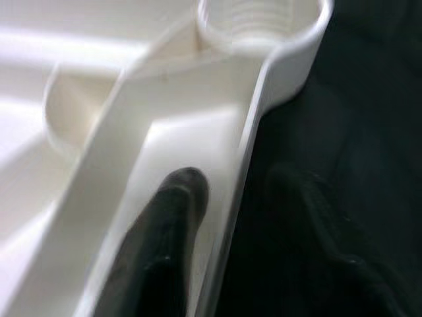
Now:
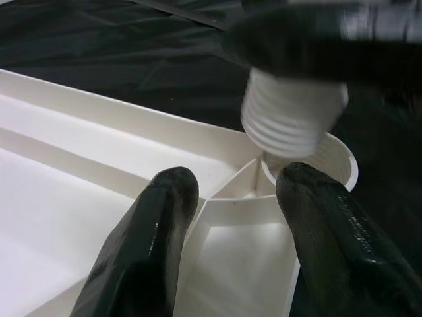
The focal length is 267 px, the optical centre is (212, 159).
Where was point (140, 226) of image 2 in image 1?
on the gripper
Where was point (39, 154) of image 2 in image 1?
out of view
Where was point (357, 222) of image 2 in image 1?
on the gripper
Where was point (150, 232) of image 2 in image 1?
on the gripper
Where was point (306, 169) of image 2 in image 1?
on the gripper
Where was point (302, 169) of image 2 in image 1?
on the gripper
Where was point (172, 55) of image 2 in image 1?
out of view
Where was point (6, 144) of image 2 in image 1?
out of view
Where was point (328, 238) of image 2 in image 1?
on the gripper
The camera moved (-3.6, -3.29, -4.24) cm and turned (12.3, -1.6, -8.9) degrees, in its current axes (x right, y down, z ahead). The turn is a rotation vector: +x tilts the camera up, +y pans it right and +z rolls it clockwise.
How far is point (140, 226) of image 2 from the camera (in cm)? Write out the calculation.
Match in image 1: it moves with the camera, so can't triangulate
Depth by eye ≈ 6.4 cm
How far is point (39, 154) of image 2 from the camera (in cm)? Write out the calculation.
Match in image 1: out of view, so can't triangulate
Depth by eye ≈ 22.8 cm
